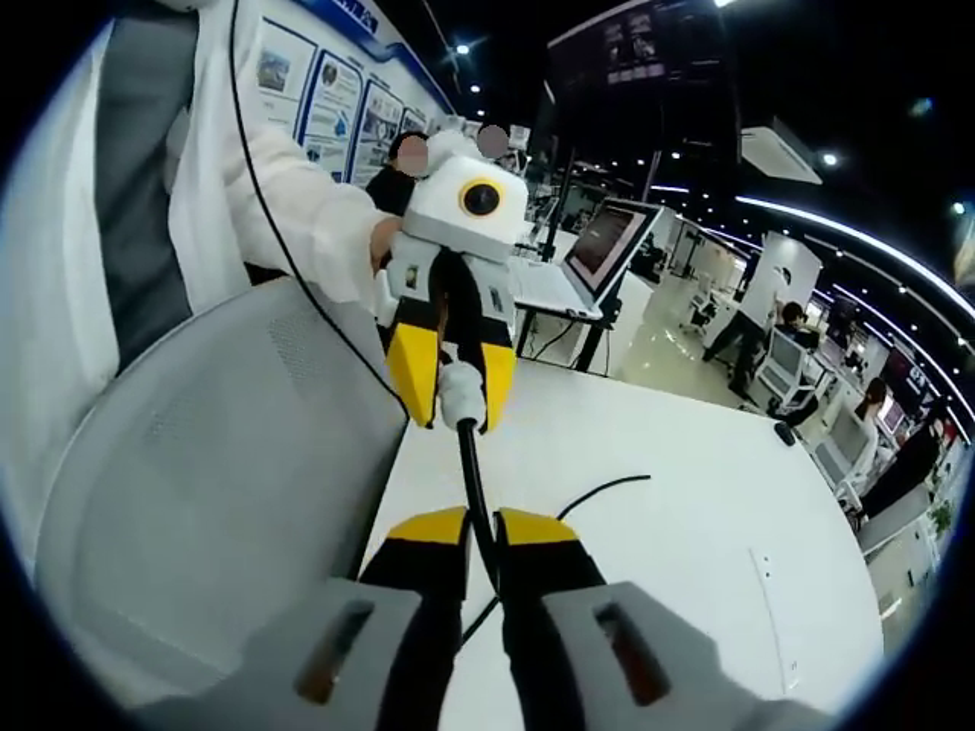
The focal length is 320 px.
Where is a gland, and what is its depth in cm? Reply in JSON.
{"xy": [460, 399], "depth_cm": 13.3}
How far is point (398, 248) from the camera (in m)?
0.18
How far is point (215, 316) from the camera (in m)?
0.17
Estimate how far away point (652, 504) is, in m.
0.40
